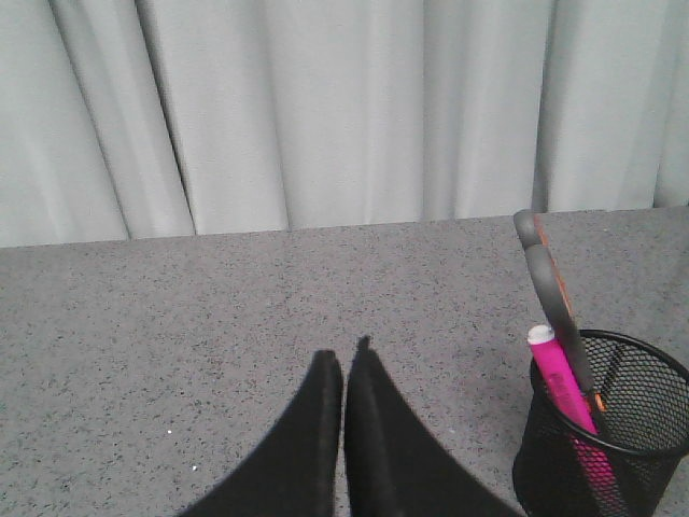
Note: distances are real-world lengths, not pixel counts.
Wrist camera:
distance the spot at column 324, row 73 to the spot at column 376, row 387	49 centimeters
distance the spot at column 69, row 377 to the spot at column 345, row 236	30 centimeters
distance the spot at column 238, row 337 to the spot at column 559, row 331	27 centimeters
